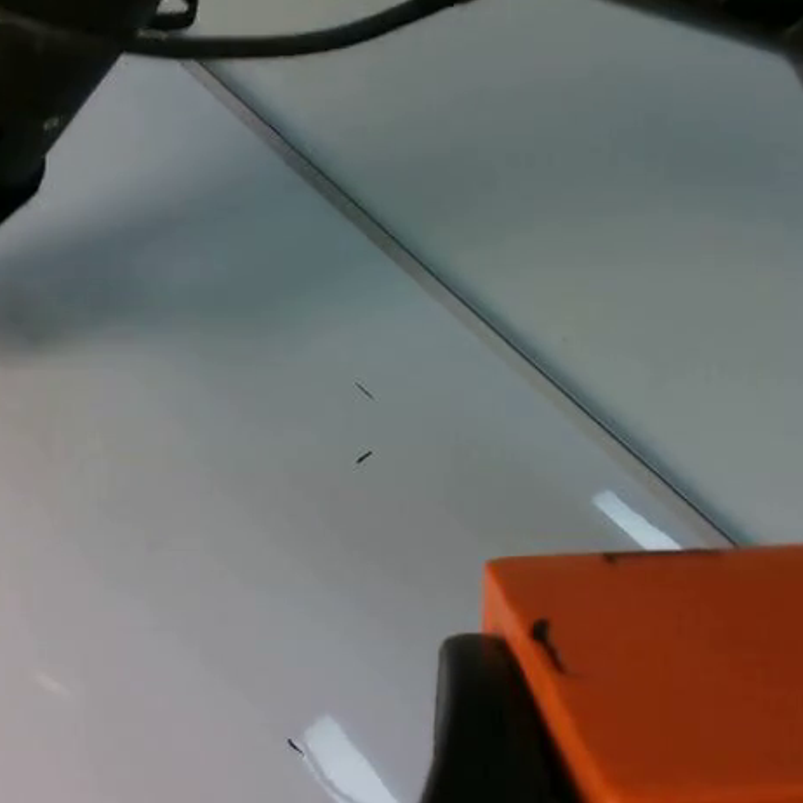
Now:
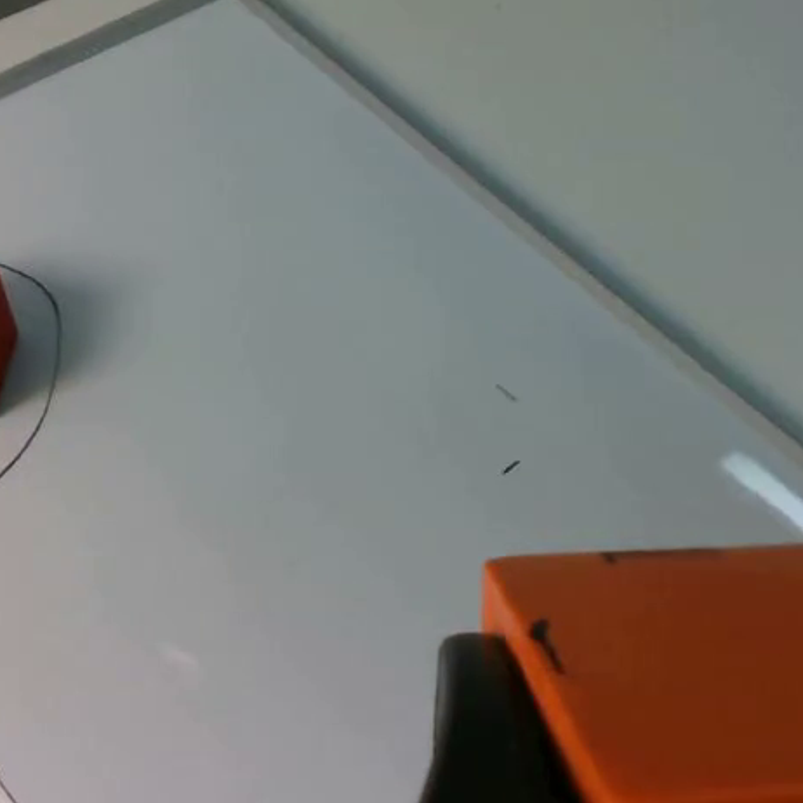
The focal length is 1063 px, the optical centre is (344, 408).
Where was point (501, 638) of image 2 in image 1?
on the gripper
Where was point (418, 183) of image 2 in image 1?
[289, 200]
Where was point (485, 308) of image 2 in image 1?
[347, 315]
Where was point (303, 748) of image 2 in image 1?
[158, 707]
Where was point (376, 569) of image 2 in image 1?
[235, 546]
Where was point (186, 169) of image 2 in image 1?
[68, 175]
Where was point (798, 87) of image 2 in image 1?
[635, 136]
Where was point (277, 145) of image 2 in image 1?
[157, 158]
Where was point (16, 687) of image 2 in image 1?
out of view
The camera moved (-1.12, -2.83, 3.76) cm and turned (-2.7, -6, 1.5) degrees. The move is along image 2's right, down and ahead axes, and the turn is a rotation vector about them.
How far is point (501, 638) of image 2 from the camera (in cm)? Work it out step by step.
Same point in image 1: it moves with the camera, so can't triangulate
Depth by eye ≈ 11.4 cm
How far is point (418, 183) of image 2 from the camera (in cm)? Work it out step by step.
Same point in image 1: (289, 200)
Lens distortion: small
With the camera's turn undone = (289, 200) rotated by (2.7, 6, -1.5) degrees = (394, 148)
Disparity in y = 148 − 183 = -35 px
Pixels from centre = 148 − 408 = -260 px
Depth = (focal length × move down − pixels from centre × move ahead) / disparity = (1063 × (-2.83) − (-260) × 3.76) / (-35) = (-3008.29 − (-977.6)) / (-35) = -2030.69 / (-35) = 58.0 cm
